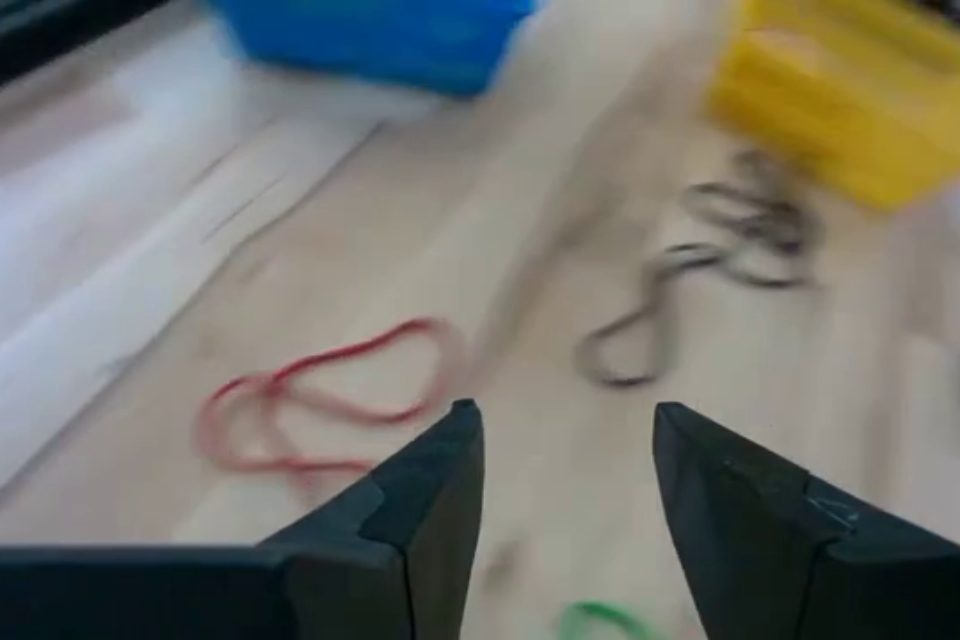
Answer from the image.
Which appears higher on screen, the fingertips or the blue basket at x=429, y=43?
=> the blue basket at x=429, y=43
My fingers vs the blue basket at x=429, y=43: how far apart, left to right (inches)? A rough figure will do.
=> 2 left
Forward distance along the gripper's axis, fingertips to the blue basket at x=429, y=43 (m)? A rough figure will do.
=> 0.20
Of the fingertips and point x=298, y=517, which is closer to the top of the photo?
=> the fingertips
